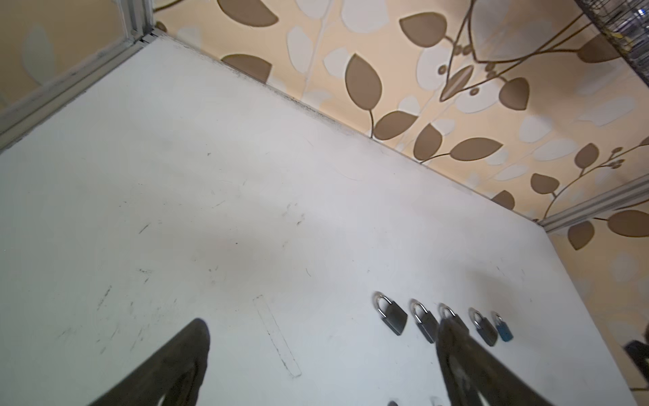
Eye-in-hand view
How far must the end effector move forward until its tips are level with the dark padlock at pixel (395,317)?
Still 0.157m.
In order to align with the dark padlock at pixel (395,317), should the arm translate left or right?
Right, judging by the image.
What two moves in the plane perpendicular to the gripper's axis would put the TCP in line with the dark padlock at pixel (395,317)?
It's 0.105m right and 0.194m down in the gripper's frame.
